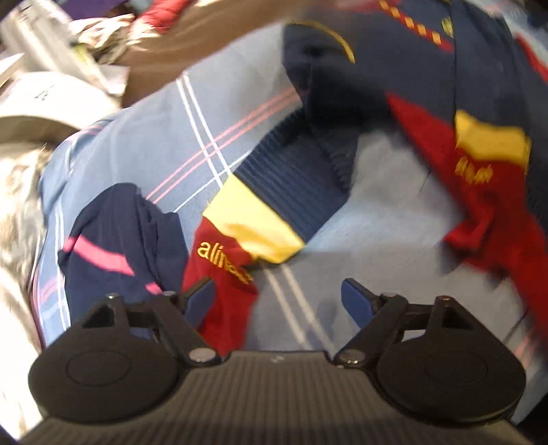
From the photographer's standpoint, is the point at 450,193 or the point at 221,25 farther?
the point at 221,25

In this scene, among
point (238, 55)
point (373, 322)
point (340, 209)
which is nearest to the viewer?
point (373, 322)

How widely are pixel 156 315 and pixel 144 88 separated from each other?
3.666ft

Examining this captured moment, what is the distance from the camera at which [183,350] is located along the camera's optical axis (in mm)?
61

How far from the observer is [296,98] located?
0.847 ft

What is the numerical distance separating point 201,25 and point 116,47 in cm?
34.8

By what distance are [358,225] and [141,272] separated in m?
0.201

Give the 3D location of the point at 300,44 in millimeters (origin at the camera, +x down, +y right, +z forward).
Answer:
(-207, 29, 247)

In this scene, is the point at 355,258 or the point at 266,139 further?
the point at 266,139

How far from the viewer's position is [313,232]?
0.656 feet

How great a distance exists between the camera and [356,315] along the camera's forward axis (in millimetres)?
117

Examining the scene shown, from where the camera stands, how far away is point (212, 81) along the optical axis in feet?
1.018

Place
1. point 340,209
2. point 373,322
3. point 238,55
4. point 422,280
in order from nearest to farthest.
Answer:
point 373,322 < point 422,280 < point 340,209 < point 238,55

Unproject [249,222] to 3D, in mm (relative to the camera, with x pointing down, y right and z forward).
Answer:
(1, -22, 210)

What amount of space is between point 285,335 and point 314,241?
0.253 feet

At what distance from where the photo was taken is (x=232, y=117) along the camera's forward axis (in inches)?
10.78

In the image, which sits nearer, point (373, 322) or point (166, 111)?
point (373, 322)

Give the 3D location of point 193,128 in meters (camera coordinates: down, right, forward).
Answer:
(-0.113, -0.101, 0.287)

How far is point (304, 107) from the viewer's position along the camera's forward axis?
223 mm

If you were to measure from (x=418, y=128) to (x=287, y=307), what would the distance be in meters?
0.198

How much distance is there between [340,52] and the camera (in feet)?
0.774

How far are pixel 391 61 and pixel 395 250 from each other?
8.39 inches

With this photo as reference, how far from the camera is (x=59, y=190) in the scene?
34.7 cm
